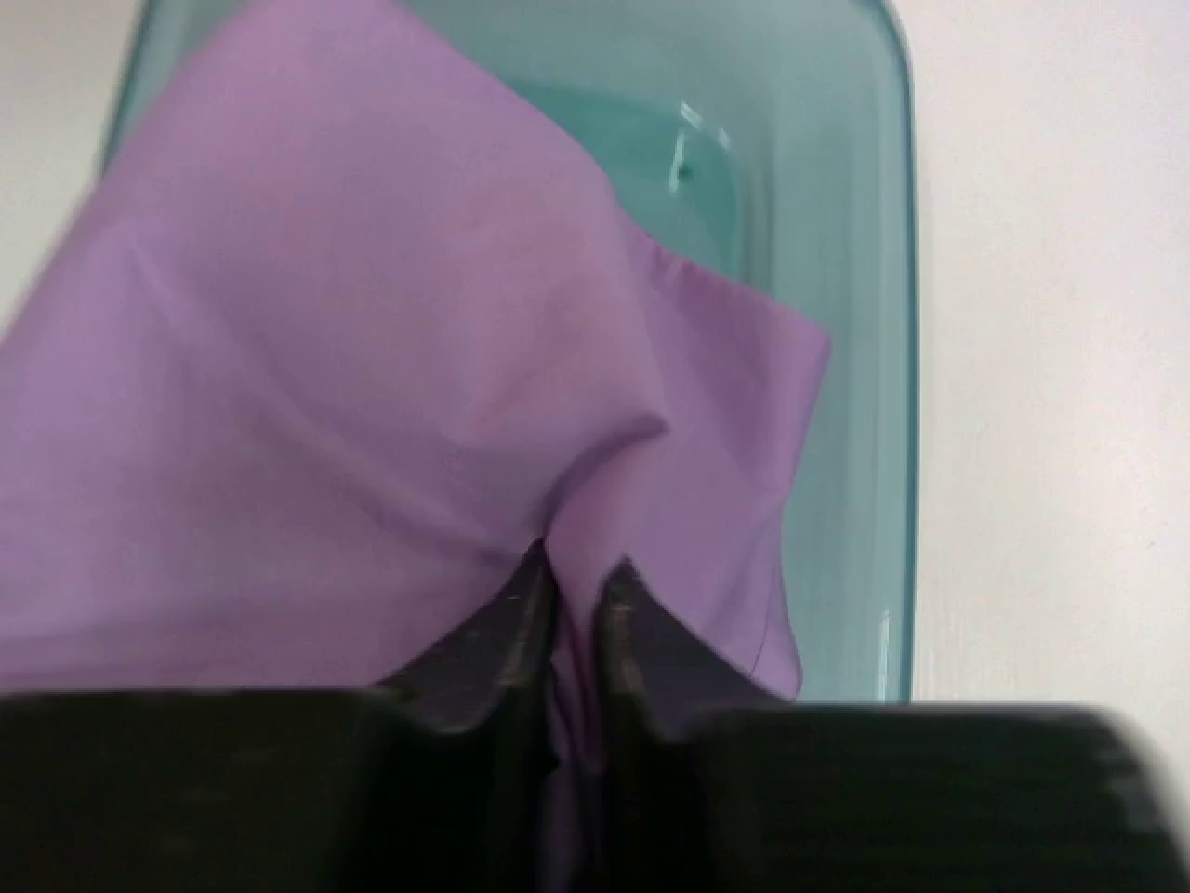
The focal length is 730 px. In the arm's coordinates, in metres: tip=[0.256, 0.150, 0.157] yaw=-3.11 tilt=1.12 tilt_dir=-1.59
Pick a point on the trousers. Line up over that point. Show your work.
Trousers: pixel (335, 373)
Going straight down, the gripper lands at: (576, 551)
Gap right in the picture ≈ -0.056 m
Gap up in the picture ≈ 0.043 m
Picture right, in the arm's axes = (cos(yaw), sin(yaw)) = (cos(-3.11), sin(-3.11)) = (-1.000, -0.032)
Picture up, in the arm's axes = (-sin(yaw), cos(yaw)) = (0.032, -1.000)
Move = gap right × picture right + gap up × picture up = -0.056 × (-1.000, -0.032) + 0.043 × (0.032, -1.000) = (0.057, -0.041) m
Target = tip + move = (0.256, 0.150) + (0.057, -0.041) = (0.313, 0.109) m
Distance to move = √(0.057² + (-0.041)²) = 0.070 m
Lined up before moving (within 0.02 m)? 0.070 ≥ 0.02, so no
